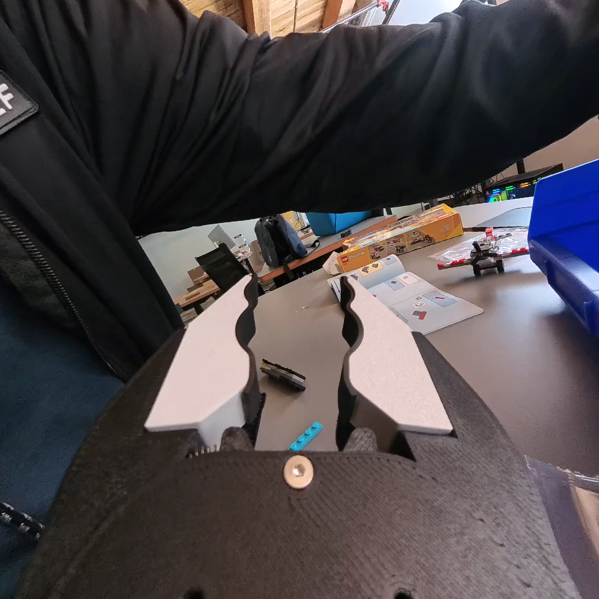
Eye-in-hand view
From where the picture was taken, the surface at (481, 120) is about 20.2 cm away.
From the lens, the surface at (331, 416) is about 22.0 cm away.
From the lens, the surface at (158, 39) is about 19.3 cm away.
